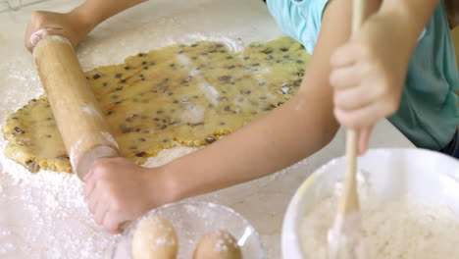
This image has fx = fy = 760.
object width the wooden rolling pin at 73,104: 0.2 ft.
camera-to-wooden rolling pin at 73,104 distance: 3.9 ft.
